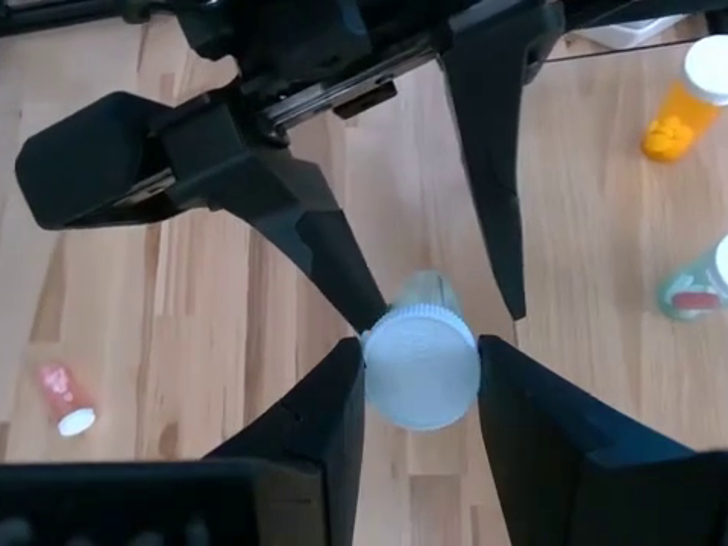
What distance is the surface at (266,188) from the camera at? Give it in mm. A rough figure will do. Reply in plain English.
The depth of the surface at (266,188) is 143 mm.
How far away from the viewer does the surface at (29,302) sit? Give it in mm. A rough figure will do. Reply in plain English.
The depth of the surface at (29,302) is 465 mm.
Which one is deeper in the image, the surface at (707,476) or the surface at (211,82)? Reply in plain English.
Between the surface at (211,82) and the surface at (707,476), the one lying at greater depth is the surface at (211,82).
